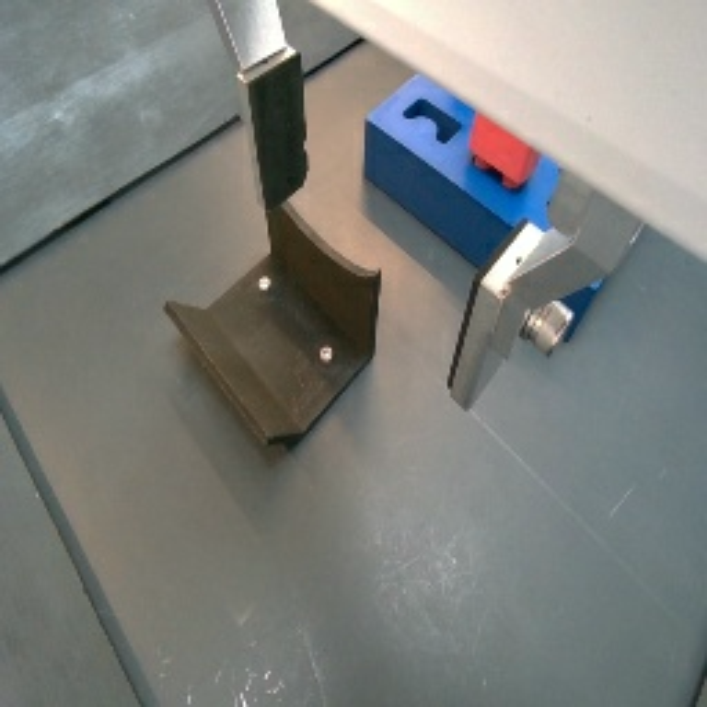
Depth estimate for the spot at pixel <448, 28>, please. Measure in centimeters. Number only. 7.8
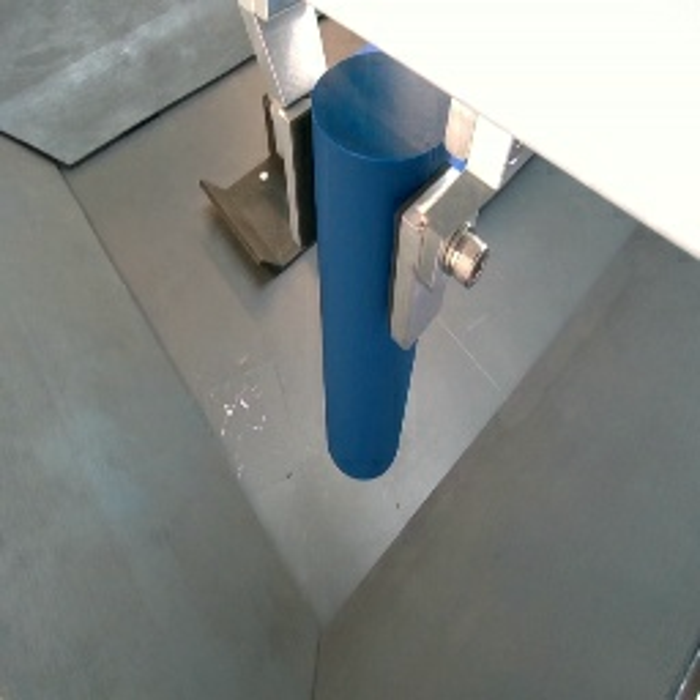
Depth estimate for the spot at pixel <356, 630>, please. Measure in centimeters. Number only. 33.1
